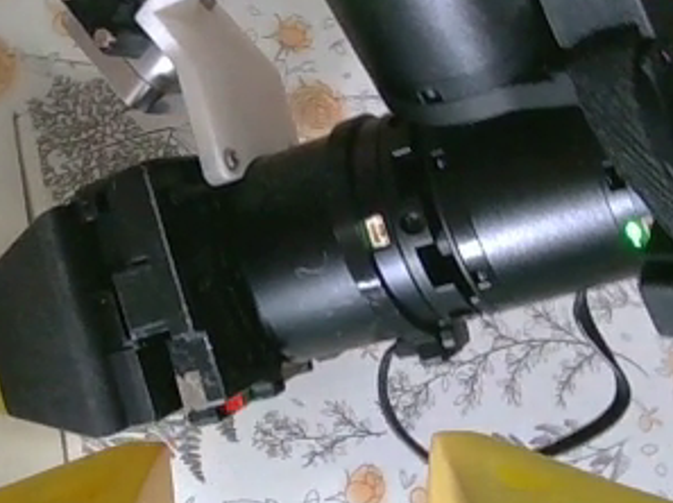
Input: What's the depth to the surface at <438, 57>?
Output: 0.17 metres
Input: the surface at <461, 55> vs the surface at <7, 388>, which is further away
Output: the surface at <7, 388>
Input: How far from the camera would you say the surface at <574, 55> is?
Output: 0.16 metres
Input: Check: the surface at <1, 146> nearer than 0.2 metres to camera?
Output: no
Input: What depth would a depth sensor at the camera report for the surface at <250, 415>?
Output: 0.35 metres
